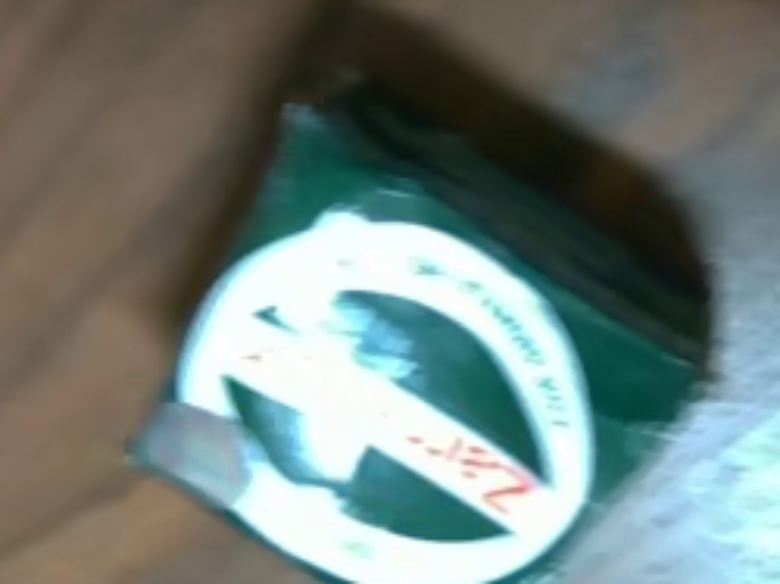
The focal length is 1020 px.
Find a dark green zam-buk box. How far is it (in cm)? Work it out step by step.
Position in the image: (438, 379)
Endpoints: (233, 257), (608, 499)
Size in pixels = sqrt((608 - 233)^2 + (499 - 257)^2) = 446 px
True size: about 5.9 cm
Depth = focal length * true size / size in pixels = 1020 * 5.9 / 446 = 13.5 cm
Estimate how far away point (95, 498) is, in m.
0.184
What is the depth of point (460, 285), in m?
0.127
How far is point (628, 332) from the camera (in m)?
0.127
